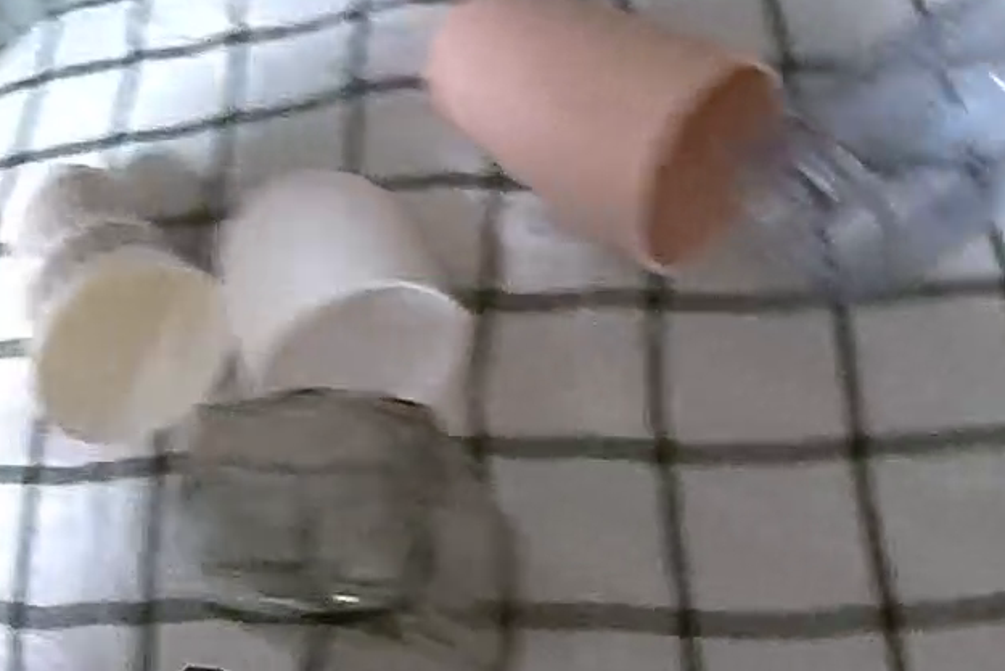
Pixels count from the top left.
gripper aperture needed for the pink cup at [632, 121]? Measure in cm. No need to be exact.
7 centimetres
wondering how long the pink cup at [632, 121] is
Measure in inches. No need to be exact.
5 inches
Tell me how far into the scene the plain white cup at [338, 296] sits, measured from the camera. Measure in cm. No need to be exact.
26 centimetres
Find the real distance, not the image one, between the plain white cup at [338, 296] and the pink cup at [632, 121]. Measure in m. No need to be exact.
0.10 metres
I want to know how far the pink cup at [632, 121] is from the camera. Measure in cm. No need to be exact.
28 centimetres
